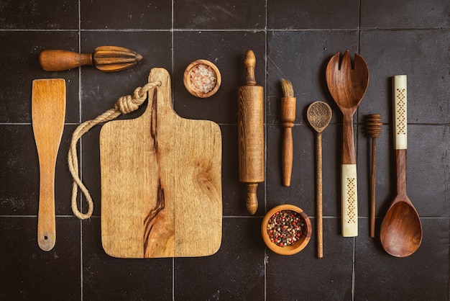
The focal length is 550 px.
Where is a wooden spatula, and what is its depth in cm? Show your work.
Location: (47, 150)
Edge pixels: (44, 250), (49, 80)
Apparent size = sqrt((49 - 44)**2 + (250 - 80)**2) = 170 px
Real size ~ 29.7 cm
Distance = focal length * real size / apparent size = 550 * 29.7 / 170 = 96.1 cm
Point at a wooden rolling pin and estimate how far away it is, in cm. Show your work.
Location: (251, 134)
Edge pixels: (250, 50), (251, 213)
Apparent size = sqrt((251 - 250)**2 + (213 - 50)**2) = 163 px
Real size ~ 27.6 cm
Distance = focal length * real size / apparent size = 550 * 27.6 / 163 = 93.1 cm
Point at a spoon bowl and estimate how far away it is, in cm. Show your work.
Location: (401, 228)
Edge pixels: (400, 256), (402, 195)
Apparent size = sqrt((402 - 400)**2 + (256 - 195)**2) = 61 px
Real size ~ 10.8 cm
Distance = focal length * real size / apparent size = 550 * 10.8 / 61 = 97.4 cm
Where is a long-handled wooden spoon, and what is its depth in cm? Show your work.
Location: (348, 104)
Edge pixels: (346, 50), (349, 236)
Apparent size = sqrt((349 - 346)**2 + (236 - 50)**2) = 186 px
Real size ~ 32.4 cm
Distance = focal length * real size / apparent size = 550 * 32.4 / 186 = 95.8 cm
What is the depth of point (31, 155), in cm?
98.0
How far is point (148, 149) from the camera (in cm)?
96.5
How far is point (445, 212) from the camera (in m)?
0.984
